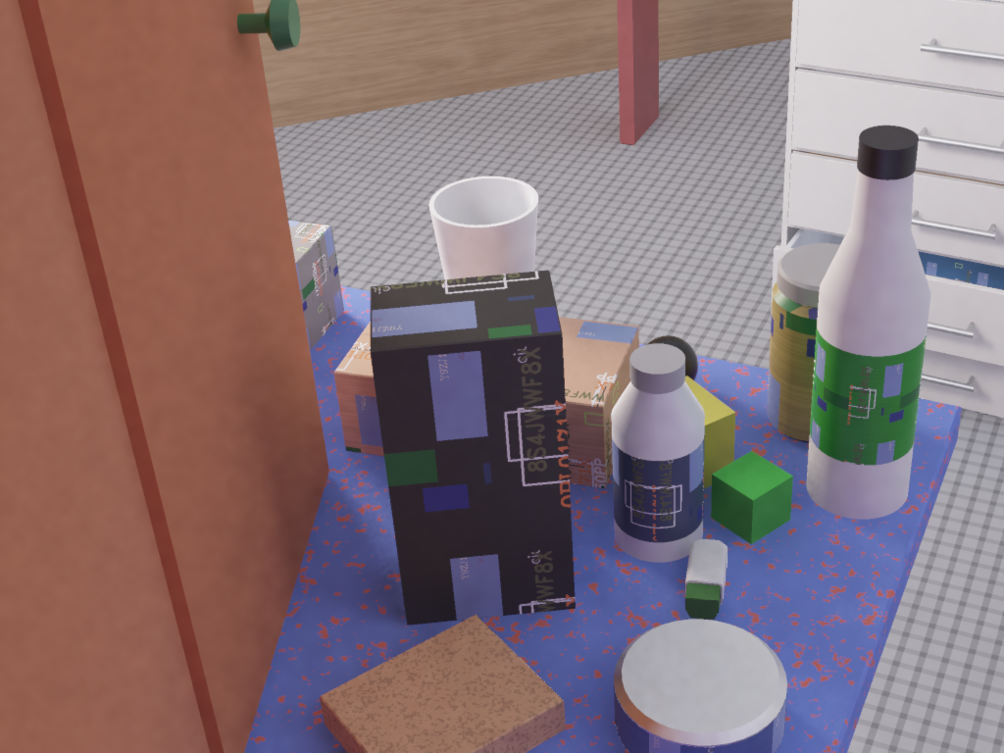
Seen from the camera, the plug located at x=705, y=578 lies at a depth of 80.9 centimetres.
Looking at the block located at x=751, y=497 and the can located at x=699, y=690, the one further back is the block.
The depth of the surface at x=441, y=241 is 98.8 centimetres.
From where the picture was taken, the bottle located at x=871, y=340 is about 79.9 centimetres away.
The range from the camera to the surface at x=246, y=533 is 75.0 centimetres.
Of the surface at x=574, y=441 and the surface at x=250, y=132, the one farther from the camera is the surface at x=574, y=441.
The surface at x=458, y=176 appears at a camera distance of 329.7 centimetres.
